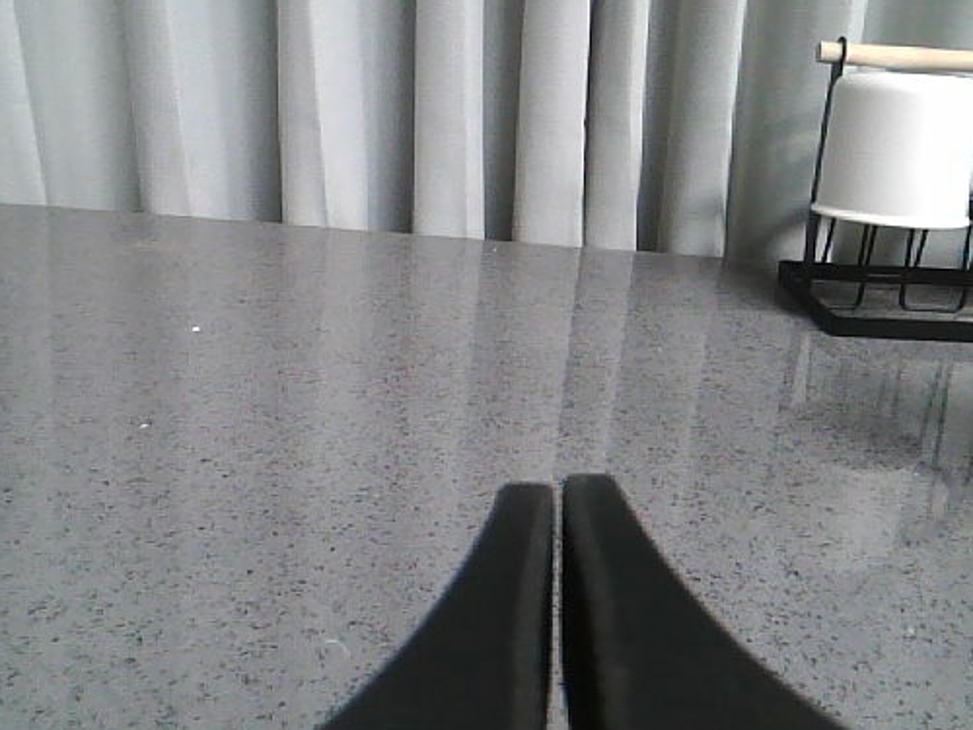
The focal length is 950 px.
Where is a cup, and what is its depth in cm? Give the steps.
Pixel: (905, 131)
Opposite edges: (920, 228), (931, 75)
Apparent span = sqrt((931 - 920)^2 + (228 - 75)^2) = 153 px
Actual span ≈ 8.8 cm
Depth = focal length * actual span / apparent span = 950 * 8.8 / 153 = 54.6 cm
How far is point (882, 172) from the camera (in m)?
0.567
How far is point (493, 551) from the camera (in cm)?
9.6
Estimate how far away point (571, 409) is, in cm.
47.2
